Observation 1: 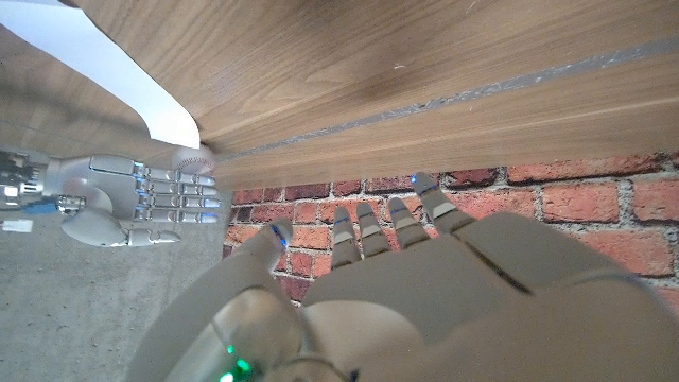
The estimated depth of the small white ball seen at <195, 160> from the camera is 43.5 cm.
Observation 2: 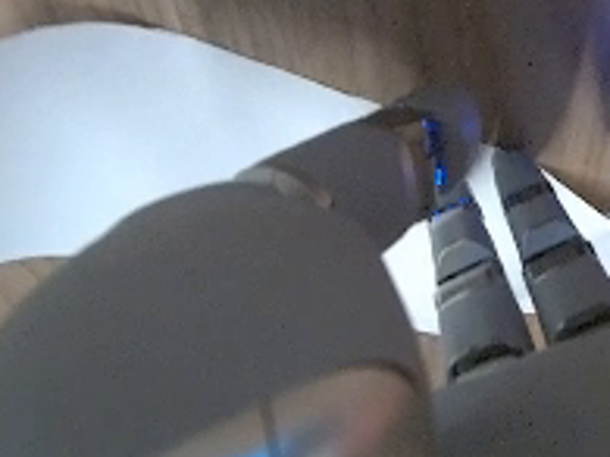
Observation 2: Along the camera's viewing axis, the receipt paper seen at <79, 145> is 14.7 cm out.
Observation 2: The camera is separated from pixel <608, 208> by 19.5 cm.
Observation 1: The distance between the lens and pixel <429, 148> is 38.9 cm.
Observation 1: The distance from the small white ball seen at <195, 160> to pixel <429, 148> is 41.4 cm.
